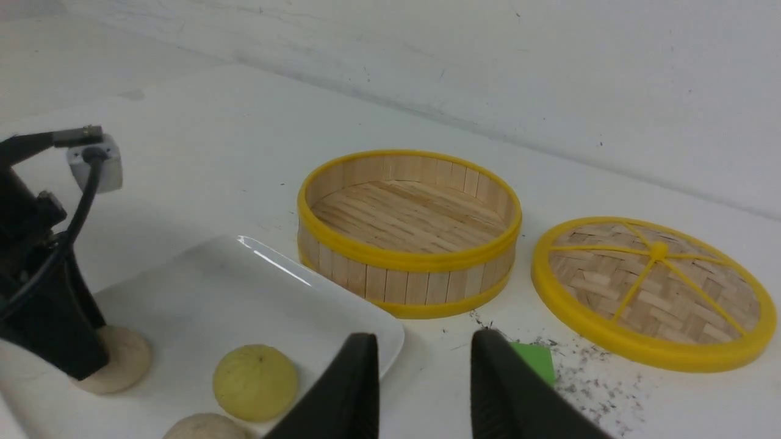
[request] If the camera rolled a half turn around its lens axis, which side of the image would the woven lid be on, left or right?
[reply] left
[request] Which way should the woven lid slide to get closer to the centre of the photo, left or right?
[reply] left
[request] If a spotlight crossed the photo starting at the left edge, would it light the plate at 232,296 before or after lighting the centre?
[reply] before
